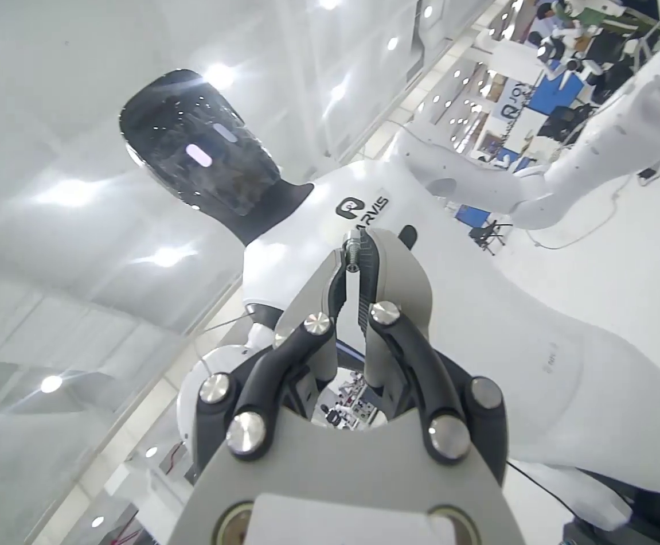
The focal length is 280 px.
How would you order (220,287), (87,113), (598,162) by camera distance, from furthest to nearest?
(220,287), (87,113), (598,162)

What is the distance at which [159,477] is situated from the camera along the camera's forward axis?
3.952m

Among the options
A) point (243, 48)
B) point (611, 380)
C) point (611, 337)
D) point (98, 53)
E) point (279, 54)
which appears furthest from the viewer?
point (279, 54)

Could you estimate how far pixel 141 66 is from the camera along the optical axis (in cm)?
225.6

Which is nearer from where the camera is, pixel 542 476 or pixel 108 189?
pixel 542 476

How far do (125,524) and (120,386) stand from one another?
1.880 meters

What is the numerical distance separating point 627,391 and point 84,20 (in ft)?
11.249

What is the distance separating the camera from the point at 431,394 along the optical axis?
0.222 feet

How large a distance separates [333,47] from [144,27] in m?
2.293

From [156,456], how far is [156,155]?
5.201 m

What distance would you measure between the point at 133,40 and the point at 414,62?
14.682 ft

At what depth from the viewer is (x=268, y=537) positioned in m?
0.048

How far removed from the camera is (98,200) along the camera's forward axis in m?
2.708

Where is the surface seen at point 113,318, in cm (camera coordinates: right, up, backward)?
(-274.8, -59.1, -355.0)

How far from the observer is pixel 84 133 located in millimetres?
2298

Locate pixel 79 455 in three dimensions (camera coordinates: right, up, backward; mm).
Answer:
(-3622, -2667, -3966)

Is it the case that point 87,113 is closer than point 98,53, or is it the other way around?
point 98,53

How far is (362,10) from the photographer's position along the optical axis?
319.8 centimetres

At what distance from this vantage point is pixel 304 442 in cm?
6.2

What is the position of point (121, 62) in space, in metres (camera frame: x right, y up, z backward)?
(-1.816, 1.805, -2.141)

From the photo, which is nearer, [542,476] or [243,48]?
[542,476]

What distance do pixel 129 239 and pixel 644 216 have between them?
15.384ft

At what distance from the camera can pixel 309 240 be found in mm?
326
